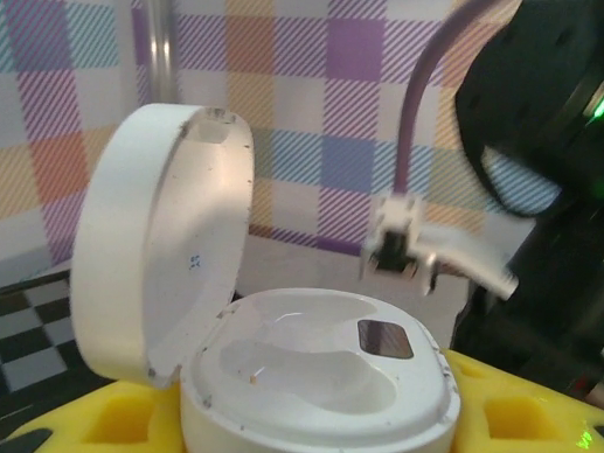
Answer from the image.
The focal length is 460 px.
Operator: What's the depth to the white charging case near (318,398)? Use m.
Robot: Depth: 0.061 metres.
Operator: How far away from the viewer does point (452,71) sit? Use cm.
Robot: 63.1 centimetres from the camera.
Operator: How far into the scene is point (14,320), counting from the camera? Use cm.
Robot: The camera is 45.1 centimetres from point (14,320).
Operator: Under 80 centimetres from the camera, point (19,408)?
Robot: yes
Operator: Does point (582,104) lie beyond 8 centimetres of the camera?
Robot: yes
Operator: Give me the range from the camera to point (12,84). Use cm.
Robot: I'd say 57.0 centimetres.
